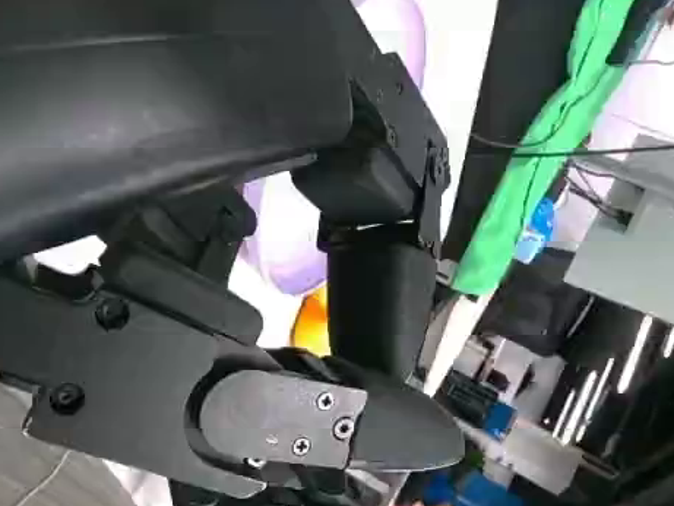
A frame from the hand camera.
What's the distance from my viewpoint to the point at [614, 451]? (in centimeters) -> approximately 450.8 centimeters
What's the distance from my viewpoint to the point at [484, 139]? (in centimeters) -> approximately 73.8 centimeters
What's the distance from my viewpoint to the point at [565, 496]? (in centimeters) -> approximately 455.7 centimeters
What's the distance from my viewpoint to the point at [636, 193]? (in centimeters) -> approximately 127.2 centimeters
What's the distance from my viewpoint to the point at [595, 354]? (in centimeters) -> approximately 182.8 centimeters
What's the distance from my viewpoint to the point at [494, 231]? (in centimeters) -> approximately 83.6 centimeters
